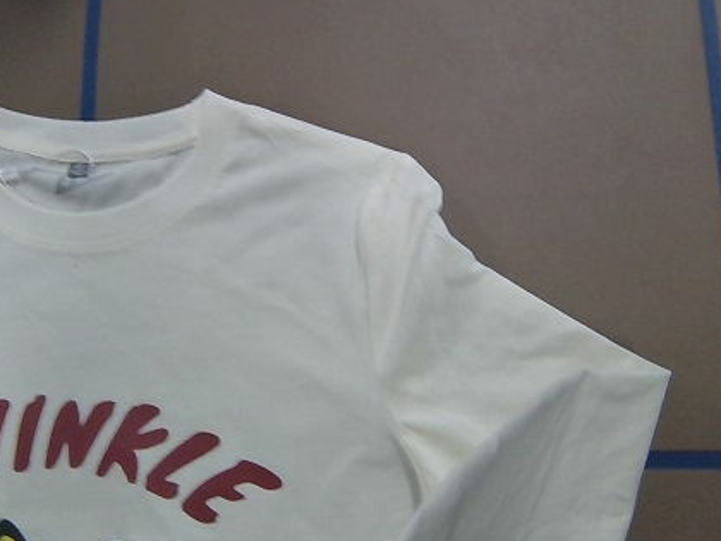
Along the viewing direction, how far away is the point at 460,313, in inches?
approx. 18.5 inches

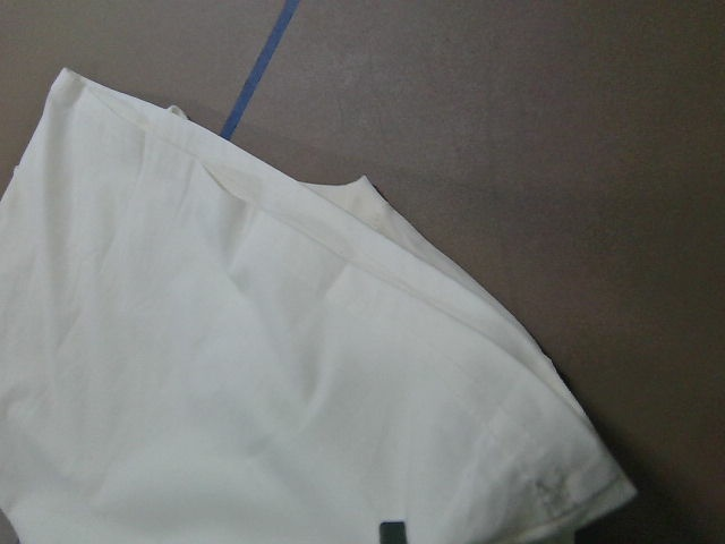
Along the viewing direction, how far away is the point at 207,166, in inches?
approx. 13.6 inches

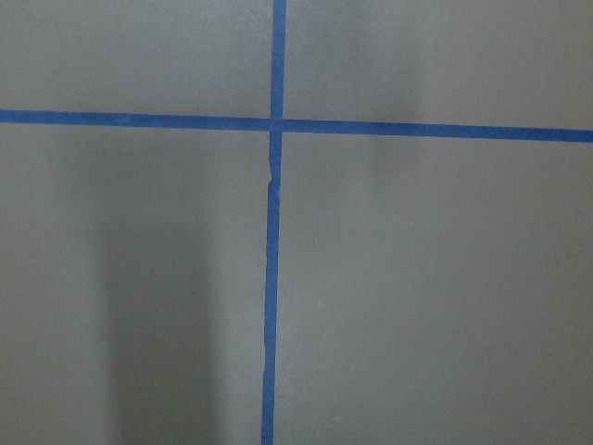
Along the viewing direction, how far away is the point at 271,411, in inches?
approx. 14.2 inches

